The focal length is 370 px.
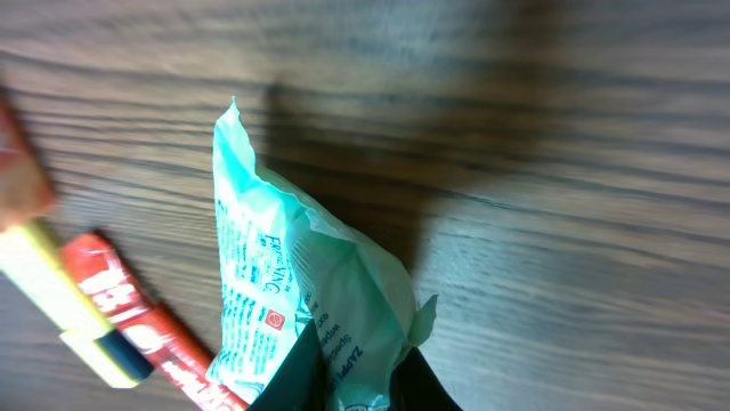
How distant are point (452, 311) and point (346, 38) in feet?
0.295

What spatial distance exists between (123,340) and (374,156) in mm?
168

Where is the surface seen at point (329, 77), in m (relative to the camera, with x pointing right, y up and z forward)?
(-0.008, 0.032, 0.094)

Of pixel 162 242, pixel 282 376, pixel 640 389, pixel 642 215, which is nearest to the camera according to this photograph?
pixel 282 376

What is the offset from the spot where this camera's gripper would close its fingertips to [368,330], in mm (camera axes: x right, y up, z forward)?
(2, 9, -20)

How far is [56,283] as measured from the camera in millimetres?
165

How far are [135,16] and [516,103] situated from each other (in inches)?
4.03

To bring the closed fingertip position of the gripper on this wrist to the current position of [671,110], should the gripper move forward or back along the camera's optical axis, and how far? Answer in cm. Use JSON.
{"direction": "back", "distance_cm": 1.7}

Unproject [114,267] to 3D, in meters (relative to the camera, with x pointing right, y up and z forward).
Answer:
(-0.105, -0.027, 0.156)

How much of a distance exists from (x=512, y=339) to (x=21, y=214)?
0.181m

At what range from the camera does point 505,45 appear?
0.080m

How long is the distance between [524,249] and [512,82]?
47 millimetres

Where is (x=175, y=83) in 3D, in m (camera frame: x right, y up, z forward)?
(-0.054, 0.035, 0.107)

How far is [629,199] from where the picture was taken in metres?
0.090

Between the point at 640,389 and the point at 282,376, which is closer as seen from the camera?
the point at 282,376

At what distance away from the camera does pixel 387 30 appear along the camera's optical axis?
0.085 m

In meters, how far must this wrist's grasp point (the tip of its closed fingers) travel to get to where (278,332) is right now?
0.029

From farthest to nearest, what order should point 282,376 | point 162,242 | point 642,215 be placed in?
point 162,242
point 642,215
point 282,376

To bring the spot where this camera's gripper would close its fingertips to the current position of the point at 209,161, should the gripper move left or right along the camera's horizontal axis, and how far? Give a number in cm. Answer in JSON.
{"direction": "left", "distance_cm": 4.9}

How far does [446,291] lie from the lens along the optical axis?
0.120 metres

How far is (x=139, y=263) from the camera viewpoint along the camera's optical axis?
6.19 inches

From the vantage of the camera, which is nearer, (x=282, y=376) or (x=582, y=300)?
(x=282, y=376)

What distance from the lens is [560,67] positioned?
79 millimetres

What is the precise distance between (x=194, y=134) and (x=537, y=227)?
10.5 centimetres

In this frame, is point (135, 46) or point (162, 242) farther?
point (162, 242)

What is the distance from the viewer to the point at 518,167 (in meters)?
0.093

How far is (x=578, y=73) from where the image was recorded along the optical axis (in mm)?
79
